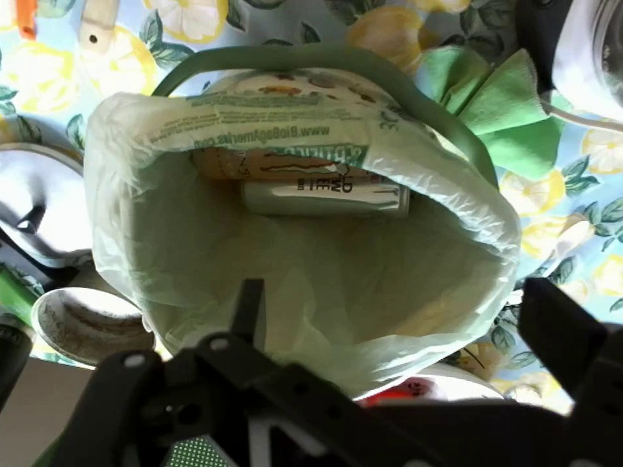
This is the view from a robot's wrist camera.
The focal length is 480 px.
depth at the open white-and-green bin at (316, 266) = 0.418 metres
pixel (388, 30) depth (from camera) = 0.434 metres
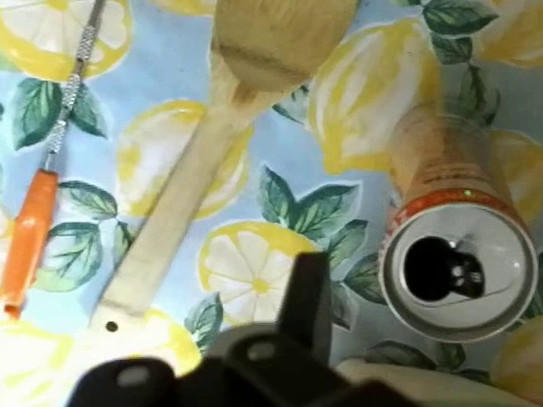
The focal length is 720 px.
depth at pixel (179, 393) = 0.116 metres
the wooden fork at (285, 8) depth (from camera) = 0.357 metres
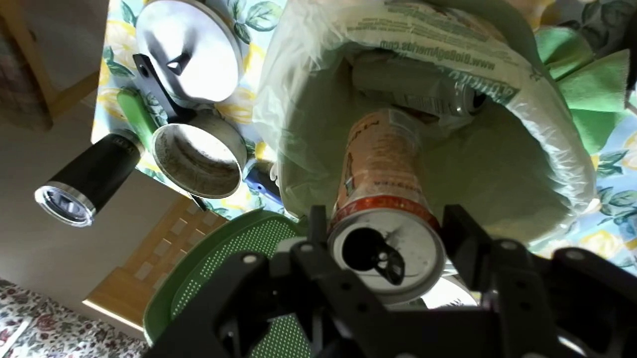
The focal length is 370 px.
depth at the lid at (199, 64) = 0.529 metres
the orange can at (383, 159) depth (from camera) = 0.186 metres
